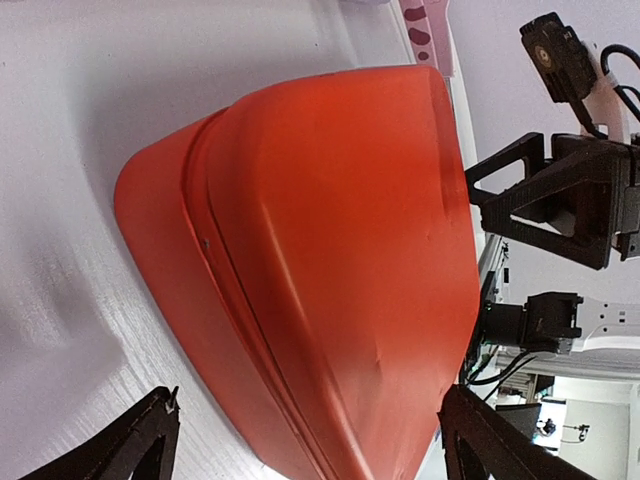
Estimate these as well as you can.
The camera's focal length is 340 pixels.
Out of the spot at [370, 117] and the spot at [133, 465], the one further from the camera is the spot at [370, 117].
Out of the spot at [418, 52] and the spot at [146, 56], the one further from the camera is the spot at [418, 52].
Out of the spot at [306, 122] and the spot at [367, 240], the one further from the camera is the spot at [367, 240].
